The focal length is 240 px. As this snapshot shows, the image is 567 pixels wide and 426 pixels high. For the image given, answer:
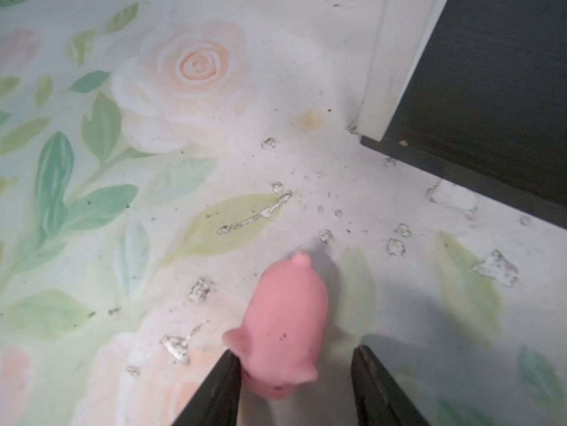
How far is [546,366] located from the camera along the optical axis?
0.087m

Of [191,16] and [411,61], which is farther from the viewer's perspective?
[191,16]

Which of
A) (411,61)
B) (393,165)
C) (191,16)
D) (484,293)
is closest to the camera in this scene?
(411,61)

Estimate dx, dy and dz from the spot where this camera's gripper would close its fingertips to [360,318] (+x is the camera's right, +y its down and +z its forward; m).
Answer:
(0.030, -0.012, 0.006)

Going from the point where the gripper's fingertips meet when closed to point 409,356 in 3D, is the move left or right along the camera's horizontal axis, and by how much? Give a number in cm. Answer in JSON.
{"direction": "right", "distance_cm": 4.7}

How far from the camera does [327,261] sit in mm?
108

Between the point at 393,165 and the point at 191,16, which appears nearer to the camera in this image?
the point at 393,165

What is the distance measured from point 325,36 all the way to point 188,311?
0.537 ft

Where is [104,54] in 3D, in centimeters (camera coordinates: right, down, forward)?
(-12.1, -10.0, 16.8)

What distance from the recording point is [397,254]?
0.106 metres

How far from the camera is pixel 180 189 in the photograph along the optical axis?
129mm

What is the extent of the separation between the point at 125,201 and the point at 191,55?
0.312 feet

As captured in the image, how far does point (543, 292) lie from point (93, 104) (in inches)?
9.91

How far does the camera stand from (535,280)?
96 millimetres

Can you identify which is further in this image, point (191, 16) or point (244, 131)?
point (191, 16)

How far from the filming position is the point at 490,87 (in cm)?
11.4

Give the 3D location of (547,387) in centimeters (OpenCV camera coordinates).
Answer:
(9.9, 6.1, 8.5)

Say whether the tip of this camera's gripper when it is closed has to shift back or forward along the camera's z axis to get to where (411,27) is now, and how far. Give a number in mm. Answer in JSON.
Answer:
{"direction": "back", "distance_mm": 25}

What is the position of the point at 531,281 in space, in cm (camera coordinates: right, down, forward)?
(10.3, 2.7, 9.6)

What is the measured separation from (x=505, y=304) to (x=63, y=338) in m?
0.196

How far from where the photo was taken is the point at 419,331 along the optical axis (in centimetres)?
9.5

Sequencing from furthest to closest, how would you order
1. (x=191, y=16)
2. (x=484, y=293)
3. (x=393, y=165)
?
(x=191, y=16)
(x=393, y=165)
(x=484, y=293)

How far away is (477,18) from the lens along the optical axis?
4.98 inches

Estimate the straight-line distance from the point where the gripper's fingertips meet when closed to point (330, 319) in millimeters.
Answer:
22

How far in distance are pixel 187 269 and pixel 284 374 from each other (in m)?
0.064

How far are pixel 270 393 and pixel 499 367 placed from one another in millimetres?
88

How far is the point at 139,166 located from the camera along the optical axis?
13.7cm
